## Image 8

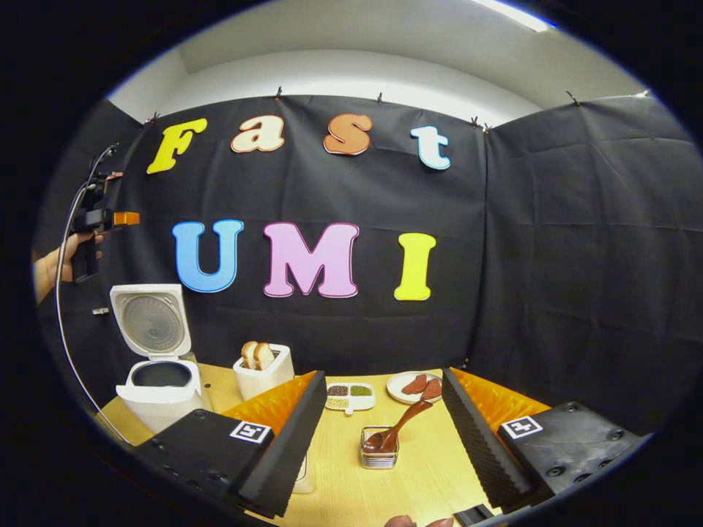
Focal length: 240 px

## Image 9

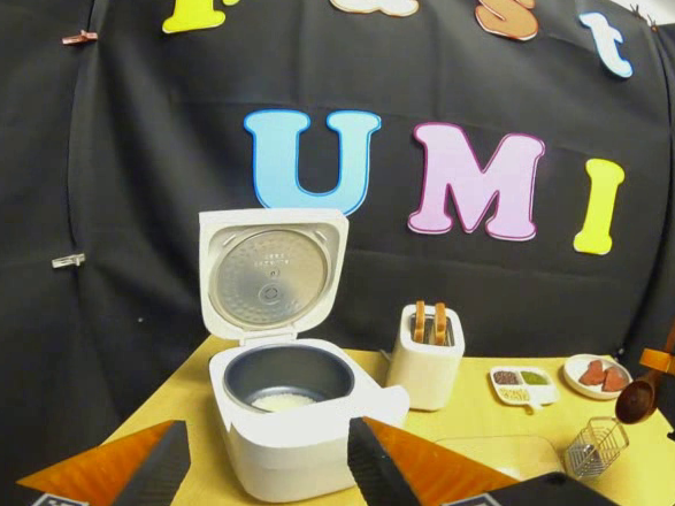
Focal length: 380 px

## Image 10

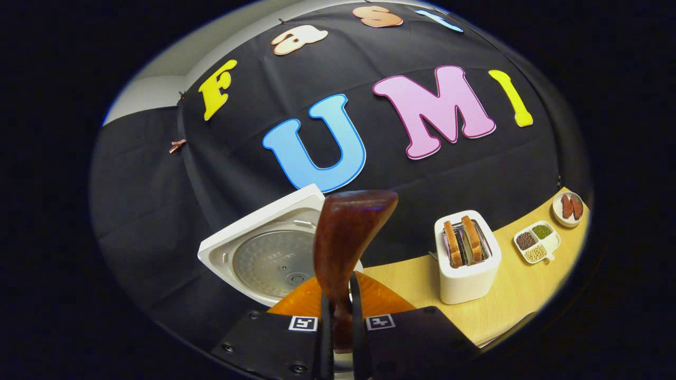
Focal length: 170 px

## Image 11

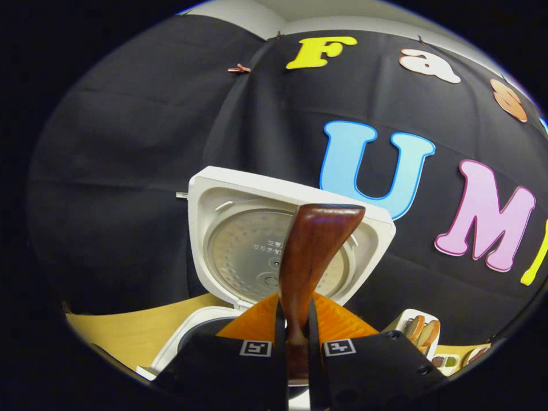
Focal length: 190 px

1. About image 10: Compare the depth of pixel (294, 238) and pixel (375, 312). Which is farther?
pixel (294, 238)
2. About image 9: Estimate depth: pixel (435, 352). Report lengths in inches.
about 25.3in
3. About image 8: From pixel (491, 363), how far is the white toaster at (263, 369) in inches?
about 35.7in
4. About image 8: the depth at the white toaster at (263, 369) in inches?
about 21.5in
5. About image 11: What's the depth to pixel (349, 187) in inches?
about 19.6in
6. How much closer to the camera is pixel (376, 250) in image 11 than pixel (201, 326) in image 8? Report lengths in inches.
25.1in
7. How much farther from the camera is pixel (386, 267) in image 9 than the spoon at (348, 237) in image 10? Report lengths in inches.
34.2in
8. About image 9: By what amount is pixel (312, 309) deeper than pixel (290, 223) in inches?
about 4.6in
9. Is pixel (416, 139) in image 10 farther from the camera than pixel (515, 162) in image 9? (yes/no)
no
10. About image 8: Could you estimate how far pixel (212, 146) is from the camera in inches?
about 31.1in
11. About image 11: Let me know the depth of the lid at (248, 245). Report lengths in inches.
about 8.3in
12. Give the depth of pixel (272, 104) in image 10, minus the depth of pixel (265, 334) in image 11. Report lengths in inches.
17.7in
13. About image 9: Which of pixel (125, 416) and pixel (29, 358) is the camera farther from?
pixel (125, 416)
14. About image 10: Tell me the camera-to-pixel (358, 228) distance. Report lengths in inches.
about 2.5in
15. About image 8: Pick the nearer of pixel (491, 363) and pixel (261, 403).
pixel (261, 403)
